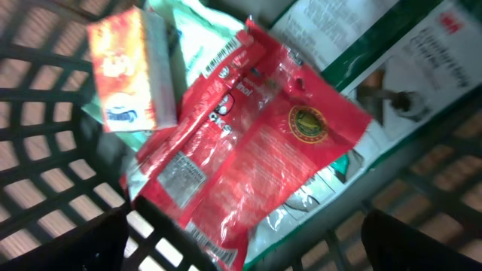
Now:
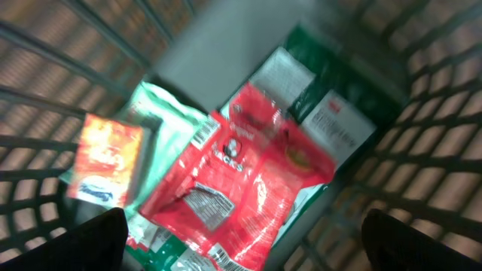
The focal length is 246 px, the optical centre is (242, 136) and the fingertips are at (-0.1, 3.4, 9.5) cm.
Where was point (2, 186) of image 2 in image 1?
[3, 107]
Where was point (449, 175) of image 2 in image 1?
out of view
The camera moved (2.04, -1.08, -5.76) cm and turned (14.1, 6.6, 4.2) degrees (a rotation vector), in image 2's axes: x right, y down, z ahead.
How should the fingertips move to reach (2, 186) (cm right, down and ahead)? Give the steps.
In image 1: (3, 107)
Lens distortion: small
Without the rotation = (3, 107) rotated by (-14.1, -6.6, -4.2) degrees = (-62, 189)
Parallax in x = -62 − 2 = -64 px
Pixels from centre = -62 − 242 = -304 px
Depth = (focal length × move right − pixels from centre × move ahead) ÷ parallax = (246 × 2.04 − (-304) × (-5.76)) ÷ (-64) = (501.84 − 1751.04) ÷ (-64) = -1249.2 ÷ (-64) = 19.5 cm
Right of the camera ≈ -19.3 cm
Down from the camera ≈ 4.0 cm
Offset = (right, down, depth) − fingertips = (-19.3, 4.0, 19.5) − (-0.1, 3.4, 9.5) = (-19.2, 0.6, 10.0) cm
Would the fingertips close on that exact spot? no
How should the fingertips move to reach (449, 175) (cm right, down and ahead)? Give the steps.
In image 1: out of view, so can't triangulate
Estimated depth ≈ 14.4 cm
Right of the camera ≈ 12.3 cm
Down from the camera ≈ 2.3 cm
Offset = (right, down, depth) − fingertips = (12.3, 2.3, 14.4) − (-0.1, 3.4, 9.5) = (12.4, -1.1, 4.9) cm
Would the fingertips close on that exact spot? no
